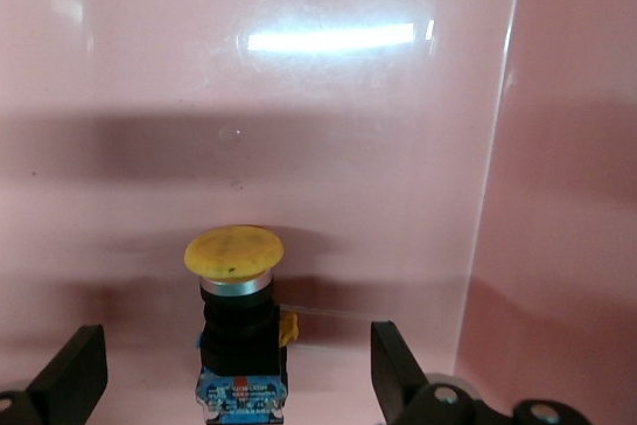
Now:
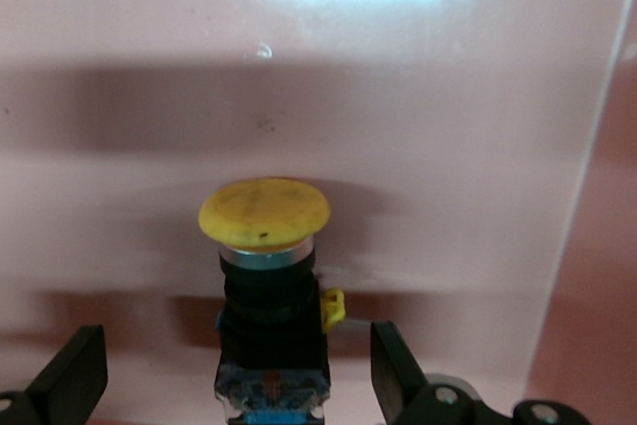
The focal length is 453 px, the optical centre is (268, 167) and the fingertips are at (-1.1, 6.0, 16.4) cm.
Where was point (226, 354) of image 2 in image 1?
[205, 365]
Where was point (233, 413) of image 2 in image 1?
[211, 415]
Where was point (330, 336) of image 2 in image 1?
[288, 349]
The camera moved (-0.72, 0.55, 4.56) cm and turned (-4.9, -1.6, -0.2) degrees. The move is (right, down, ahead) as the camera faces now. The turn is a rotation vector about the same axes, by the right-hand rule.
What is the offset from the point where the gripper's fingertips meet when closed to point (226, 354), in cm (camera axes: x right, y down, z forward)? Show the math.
Same point in image 1: (205, 365)
Lens distortion: small
With the camera's turn undone = (205, 365) rotated by (4.9, 1.6, 0.2) degrees = (219, 320)
Shift in y = 320 - 354 = -34 px
Pixels from centre = 320 - 167 = 153 px
Depth = (focal length * move down - pixels from centre * move ahead) / shift = (453 * 0.55 - 153 * 4.56) / (-34) = (249.15 - 697.68) / (-34) = -448.53 / (-34) = 13.2 cm
Right of the camera = (x - centre x) * depth / focal length = (226 - 268) * 13.2 / 453 = -1.2 cm
Down from the camera = (y - centre y) * depth / focal length = (354 - 167) * 13.2 / 453 = 5.4 cm
Offset = (right, down, depth) - fingertips = (-1.2, 5.4, 13.2) - (-1.1, 6.0, 16.4) = (-0.1, -0.6, -3.2) cm
Between the fingers? maybe
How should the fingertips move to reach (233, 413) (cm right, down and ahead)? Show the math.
Same point in image 1: (211, 415)
Lens distortion: small
With the camera's turn undone = (211, 415) rotated by (4.9, 1.6, 0.2) degrees = (225, 366)
Shift in y = 366 - 413 = -47 px
Pixels from centre = 366 - 167 = 199 px
Depth = (focal length * move down - pixels from centre * move ahead) / shift = (453 * 0.55 - 199 * 4.56) / (-47) = (249.15 - 907.44) / (-47) = -658.29 / (-47) = 14.0 cm
Right of the camera = (x - centre x) * depth / focal length = (233 - 268) * 14.0 / 453 = -1.1 cm
Down from the camera = (y - centre y) * depth / focal length = (413 - 167) * 14.0 / 453 = 7.6 cm
Offset = (right, down, depth) - fingertips = (-1.1, 7.6, 14.0) - (-1.1, 6.0, 16.4) = (0.0, 1.6, -2.4) cm
Between the fingers? maybe
